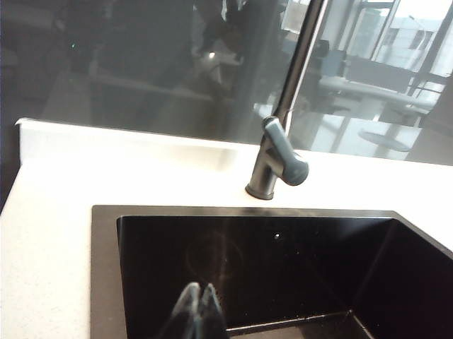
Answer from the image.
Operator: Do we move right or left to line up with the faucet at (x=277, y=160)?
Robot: For the faucet at (x=277, y=160), it's right.
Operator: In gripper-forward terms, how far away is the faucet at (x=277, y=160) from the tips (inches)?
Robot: 12.8 inches more.
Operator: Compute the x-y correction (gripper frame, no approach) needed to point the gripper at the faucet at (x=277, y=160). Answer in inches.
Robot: Move 2.7 inches to the right and 4.8 inches down.
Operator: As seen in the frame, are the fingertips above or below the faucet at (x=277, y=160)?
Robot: In the frame, the fingertips are below the faucet at (x=277, y=160).
